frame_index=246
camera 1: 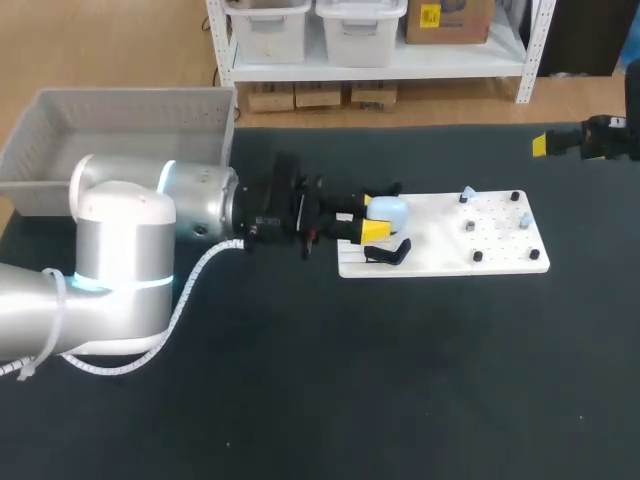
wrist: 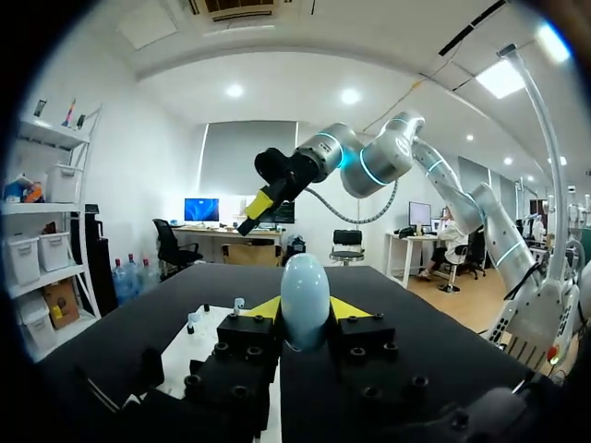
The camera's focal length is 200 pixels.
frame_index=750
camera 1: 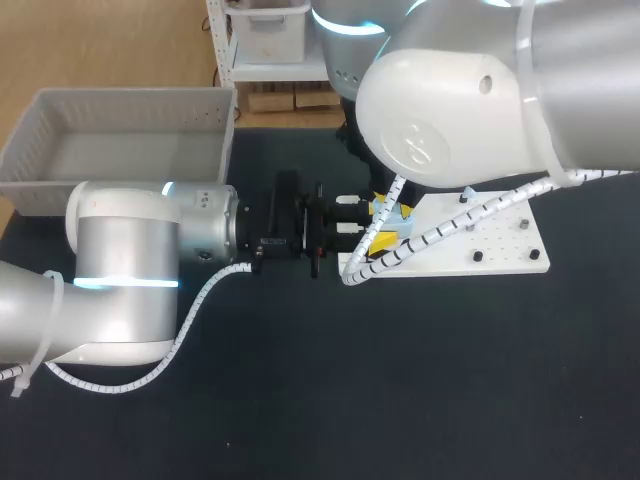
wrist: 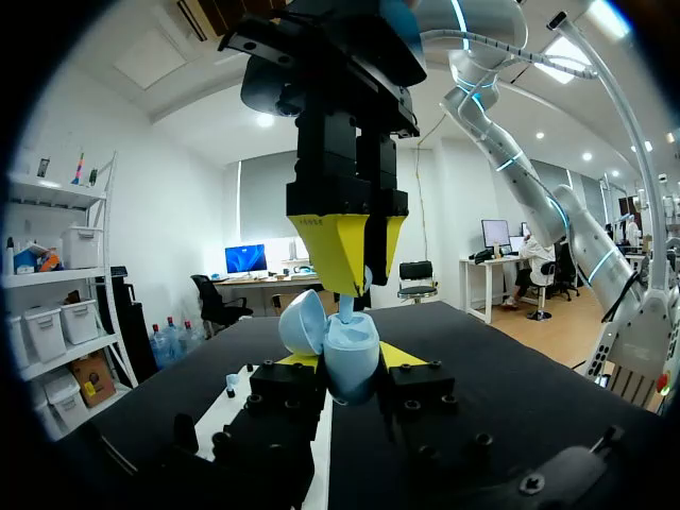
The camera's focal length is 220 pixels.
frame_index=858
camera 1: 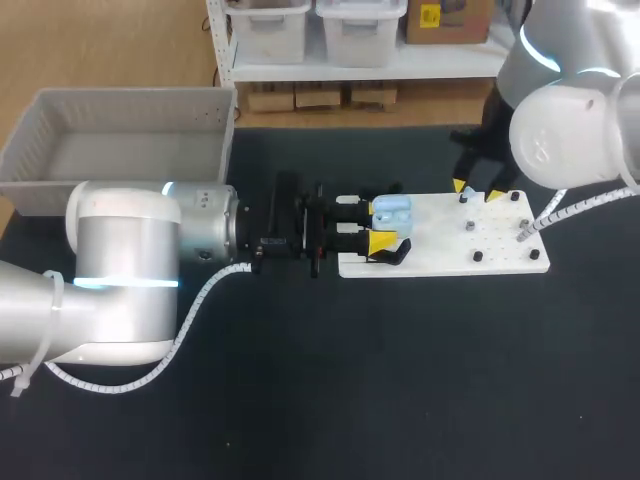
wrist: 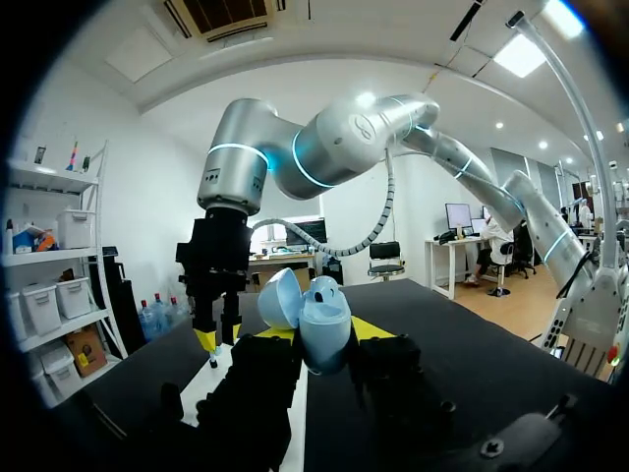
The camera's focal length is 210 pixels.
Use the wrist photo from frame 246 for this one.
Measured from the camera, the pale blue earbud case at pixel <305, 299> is 0.09 m away.
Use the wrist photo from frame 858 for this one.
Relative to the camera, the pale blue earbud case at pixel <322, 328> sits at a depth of 0.09 m.
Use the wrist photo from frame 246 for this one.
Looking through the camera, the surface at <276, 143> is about 2.87 m away.
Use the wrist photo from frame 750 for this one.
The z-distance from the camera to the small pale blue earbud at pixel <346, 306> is 0.11 m.
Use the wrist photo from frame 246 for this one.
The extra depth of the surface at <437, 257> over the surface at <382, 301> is 1.85 m.
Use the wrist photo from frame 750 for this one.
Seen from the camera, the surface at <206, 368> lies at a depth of 0.32 m.
